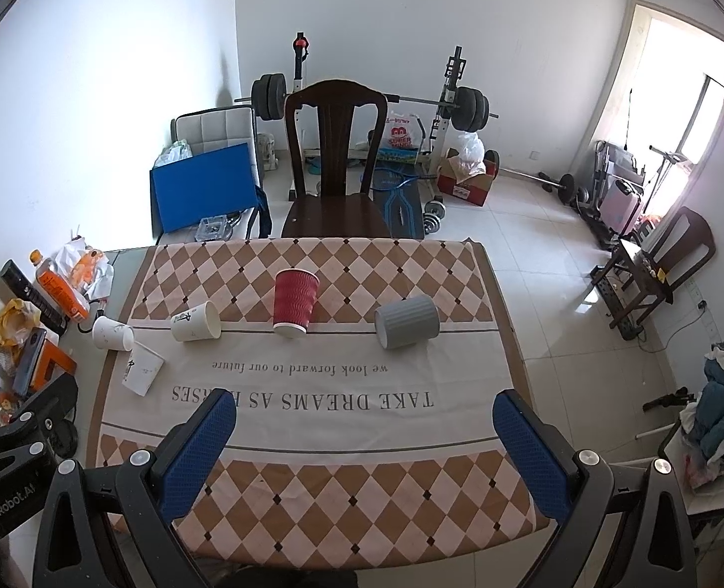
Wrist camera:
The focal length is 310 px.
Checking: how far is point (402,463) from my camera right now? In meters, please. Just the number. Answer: 0.447
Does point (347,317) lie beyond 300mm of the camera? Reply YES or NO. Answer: YES
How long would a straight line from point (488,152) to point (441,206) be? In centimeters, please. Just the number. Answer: 80.1
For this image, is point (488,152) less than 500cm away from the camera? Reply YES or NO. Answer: YES
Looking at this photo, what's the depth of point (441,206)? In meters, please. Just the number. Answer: 1.877
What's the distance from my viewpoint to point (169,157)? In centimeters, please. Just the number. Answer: 102.5
